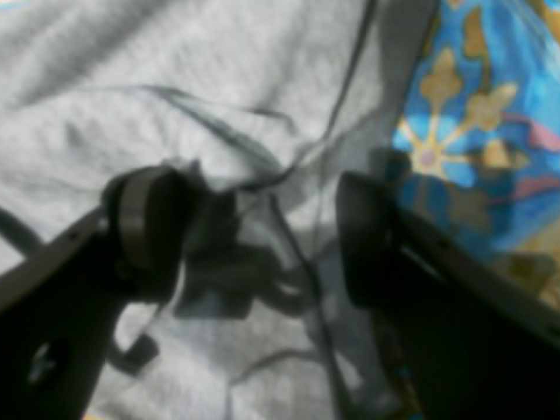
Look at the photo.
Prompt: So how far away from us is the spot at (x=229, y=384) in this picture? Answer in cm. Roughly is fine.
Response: ~12 cm

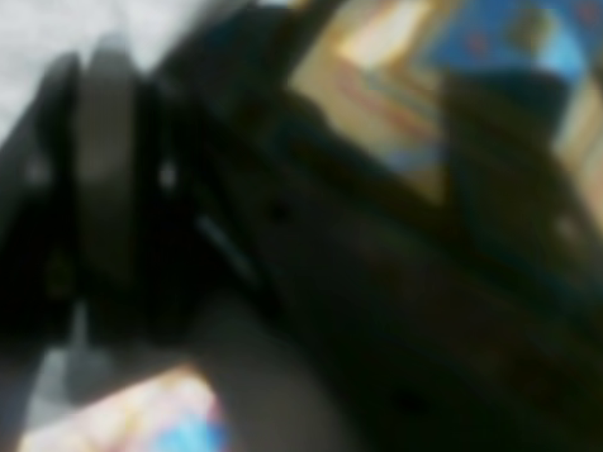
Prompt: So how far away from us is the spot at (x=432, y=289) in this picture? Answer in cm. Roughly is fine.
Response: ~14 cm

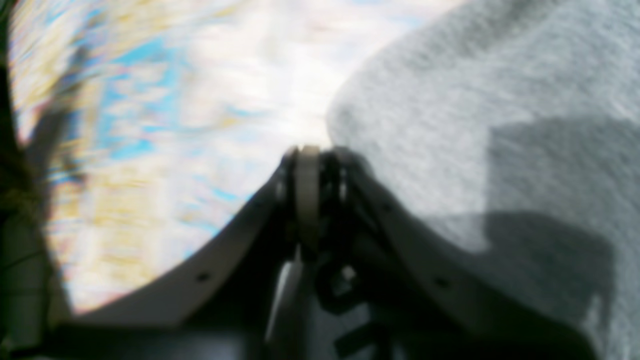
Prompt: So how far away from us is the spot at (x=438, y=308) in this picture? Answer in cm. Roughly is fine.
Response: ~5 cm

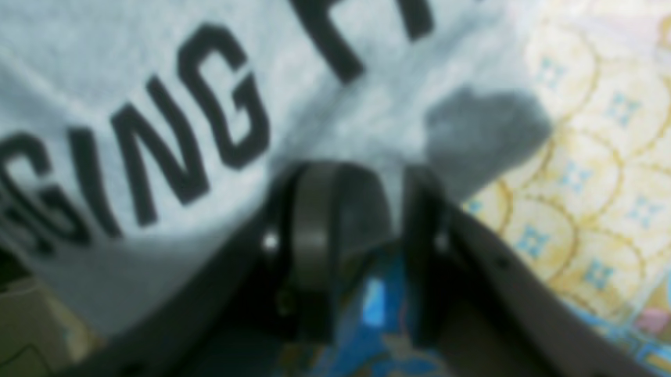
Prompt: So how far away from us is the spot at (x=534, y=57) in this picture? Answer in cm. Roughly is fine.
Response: ~15 cm

